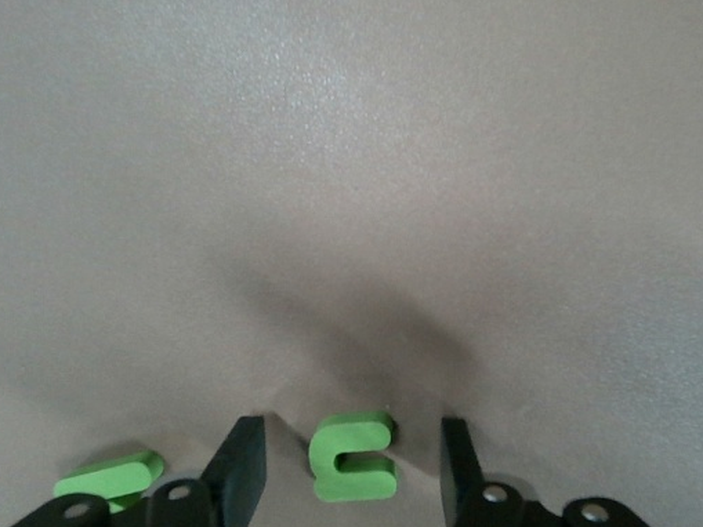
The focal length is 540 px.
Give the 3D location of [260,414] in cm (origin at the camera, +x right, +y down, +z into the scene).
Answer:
(-2.7, 4.5, 16.1)

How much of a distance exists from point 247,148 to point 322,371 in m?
0.067

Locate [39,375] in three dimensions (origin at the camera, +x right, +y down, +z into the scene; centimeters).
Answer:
(-9.6, 3.5, 16.9)

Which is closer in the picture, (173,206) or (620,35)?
(620,35)

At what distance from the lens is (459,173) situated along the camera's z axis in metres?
0.145

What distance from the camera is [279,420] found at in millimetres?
161

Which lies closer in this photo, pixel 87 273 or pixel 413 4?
pixel 413 4

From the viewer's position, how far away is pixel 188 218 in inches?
6.17

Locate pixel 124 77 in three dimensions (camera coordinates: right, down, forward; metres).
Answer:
(-0.064, -0.052, 0.154)

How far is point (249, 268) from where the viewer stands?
0.512 ft

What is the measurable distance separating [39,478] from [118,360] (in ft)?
0.158

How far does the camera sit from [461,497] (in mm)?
119

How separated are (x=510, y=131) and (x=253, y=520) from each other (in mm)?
138

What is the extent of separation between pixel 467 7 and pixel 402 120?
34 mm

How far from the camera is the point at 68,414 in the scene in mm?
169

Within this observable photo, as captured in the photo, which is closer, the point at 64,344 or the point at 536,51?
the point at 536,51

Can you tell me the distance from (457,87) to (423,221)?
0.037 metres

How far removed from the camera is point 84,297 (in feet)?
0.538

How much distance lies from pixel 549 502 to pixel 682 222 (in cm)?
8.8

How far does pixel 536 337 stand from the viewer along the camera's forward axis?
14.8 centimetres

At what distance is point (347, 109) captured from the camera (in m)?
0.147
